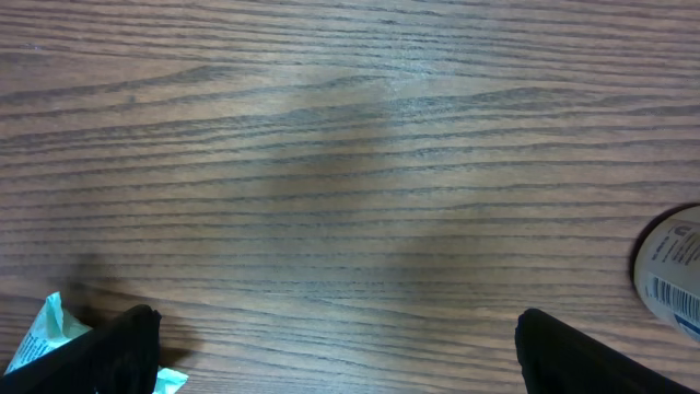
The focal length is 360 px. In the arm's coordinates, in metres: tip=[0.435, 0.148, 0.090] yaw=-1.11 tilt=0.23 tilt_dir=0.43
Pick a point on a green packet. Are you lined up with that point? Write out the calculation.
Green packet: pixel (57, 328)
Spot straight below the gripper: (346, 226)
Error right in the picture ≈ -0.142 m
Error up in the picture ≈ -0.048 m
Picture right, in the arm's axes = (cos(yaw), sin(yaw)) = (cos(-1.11), sin(-1.11)) = (0.445, -0.896)
Picture up, in the arm's axes = (-sin(yaw), cos(yaw)) = (0.896, 0.445)
Move = error right × picture right + error up × picture up = -0.142 × (0.445, -0.896) + (-0.048) × (0.896, 0.445) = (-0.106, 0.106) m
Target = tip + move = (0.435, 0.148) + (-0.106, 0.106) = (0.329, 0.254) m
Distance to move = √((-0.106)² + 0.106²) = 0.150 m
Lined up (within 0.02 m)? 0.150 ≥ 0.02, so no
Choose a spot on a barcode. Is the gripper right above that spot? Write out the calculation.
Barcode: pixel (667, 293)
Spot straight below the gripper: (346, 226)
Error right in the picture ≈ 0.149 m
Error up in the picture ≈ -0.022 m
Picture right, in the arm's axes = (cos(yaw), sin(yaw)) = (cos(-1.11), sin(-1.11)) = (0.445, -0.896)
Picture up, in the arm's axes = (-sin(yaw), cos(yaw)) = (0.896, 0.445)
Move = error right × picture right + error up × picture up = 0.149 × (0.445, -0.896) + (-0.022) × (0.896, 0.445) = (0.047, -0.143) m
Target = tip + move = (0.435, 0.148) + (0.047, -0.143) = (0.482, 0.005) m
Distance to move = √(0.047² + (-0.143)²) = 0.151 m
Lined up (within 0.02 m)? 0.151 ≥ 0.02, so no
